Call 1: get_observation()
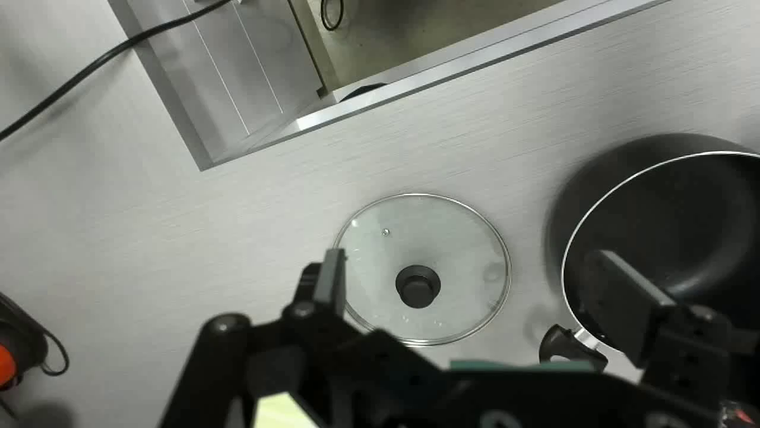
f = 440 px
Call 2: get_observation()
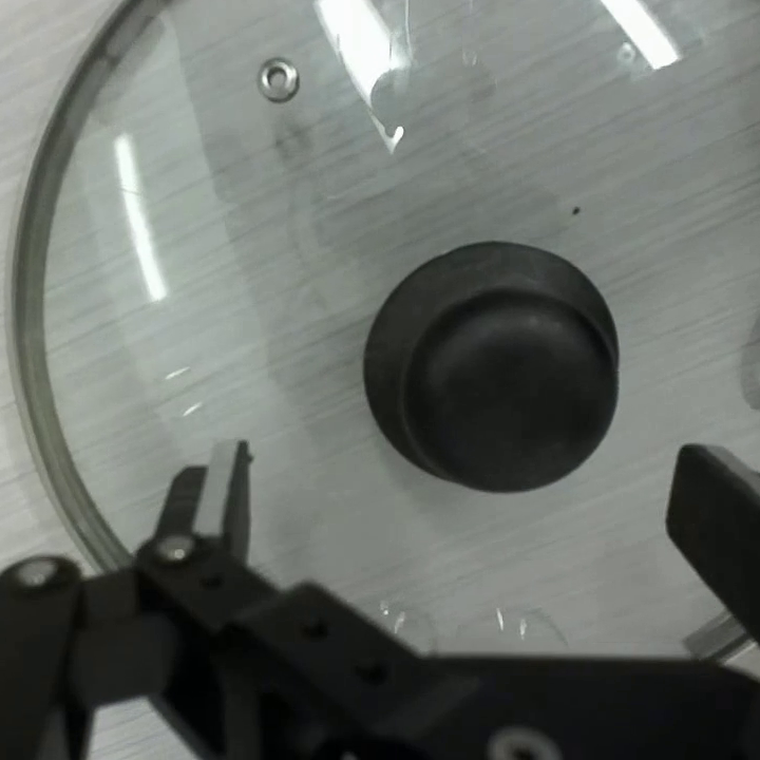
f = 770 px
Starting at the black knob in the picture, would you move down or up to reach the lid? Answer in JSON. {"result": "up"}
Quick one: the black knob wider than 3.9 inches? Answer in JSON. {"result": false}
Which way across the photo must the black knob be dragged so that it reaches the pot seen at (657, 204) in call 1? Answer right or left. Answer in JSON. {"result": "right"}
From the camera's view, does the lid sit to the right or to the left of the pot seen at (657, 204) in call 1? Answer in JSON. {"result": "left"}
